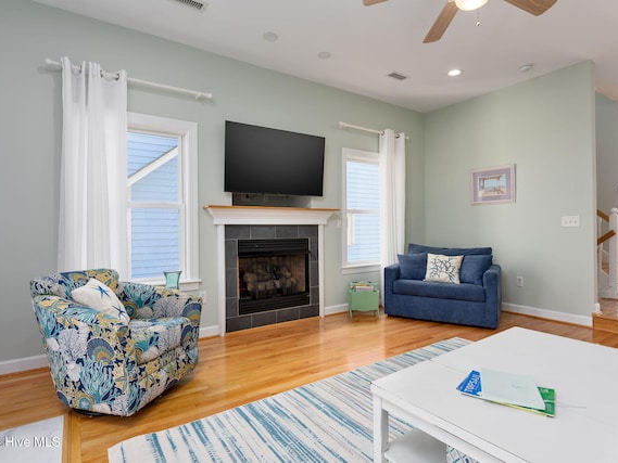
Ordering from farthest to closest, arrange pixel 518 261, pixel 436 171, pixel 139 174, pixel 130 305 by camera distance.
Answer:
pixel 436 171 > pixel 518 261 > pixel 139 174 > pixel 130 305

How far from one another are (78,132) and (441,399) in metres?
3.16

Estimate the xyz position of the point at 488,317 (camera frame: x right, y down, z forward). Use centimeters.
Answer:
(190, 91, 368)

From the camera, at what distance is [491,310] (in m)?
3.66

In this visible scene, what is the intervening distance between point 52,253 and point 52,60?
155cm

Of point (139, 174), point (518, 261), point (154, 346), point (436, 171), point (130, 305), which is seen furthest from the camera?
point (436, 171)

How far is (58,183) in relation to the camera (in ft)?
9.27

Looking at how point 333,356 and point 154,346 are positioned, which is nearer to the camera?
point 154,346

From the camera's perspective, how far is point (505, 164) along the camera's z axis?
4.51 meters

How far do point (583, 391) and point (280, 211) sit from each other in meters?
3.04

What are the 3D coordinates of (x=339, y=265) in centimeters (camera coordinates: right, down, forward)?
(39, 44, 450)

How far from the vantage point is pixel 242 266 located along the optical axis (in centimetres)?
386

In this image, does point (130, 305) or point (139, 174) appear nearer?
point (130, 305)

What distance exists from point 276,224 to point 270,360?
5.15 ft

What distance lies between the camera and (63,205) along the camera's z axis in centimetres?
275

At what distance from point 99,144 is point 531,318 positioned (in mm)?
4950

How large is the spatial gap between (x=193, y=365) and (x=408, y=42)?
11.3 ft

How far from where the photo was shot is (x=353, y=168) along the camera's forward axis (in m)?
4.74

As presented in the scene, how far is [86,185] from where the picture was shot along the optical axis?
9.26 feet

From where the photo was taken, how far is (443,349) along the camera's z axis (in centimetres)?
307

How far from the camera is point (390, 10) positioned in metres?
2.84

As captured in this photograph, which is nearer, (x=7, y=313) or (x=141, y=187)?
(x=7, y=313)

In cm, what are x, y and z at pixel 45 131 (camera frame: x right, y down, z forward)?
(-212, -80, 278)
